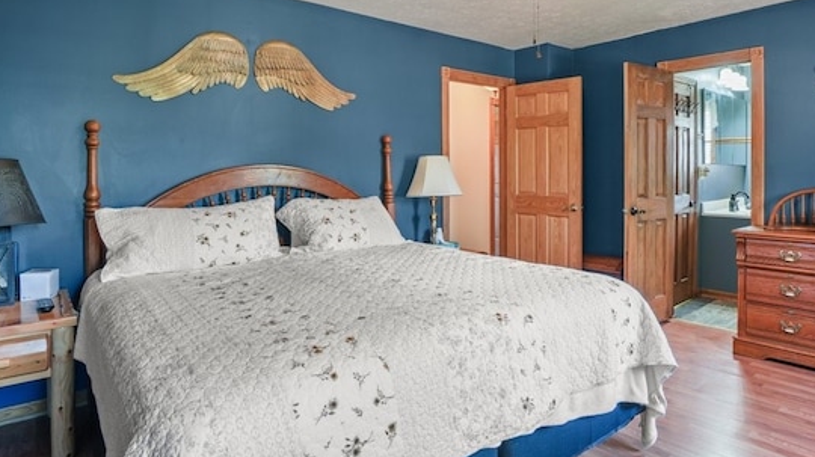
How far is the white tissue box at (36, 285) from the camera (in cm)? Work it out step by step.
Edges: (19, 285), (60, 285)
True size ≈ 19.6 cm
Size in pixels = 60 - 19 = 41 px
Focal length ≈ 510 px
Depth = focal length × true size / size in pixels = 510 × 19.6 / 41 = 243.8 cm
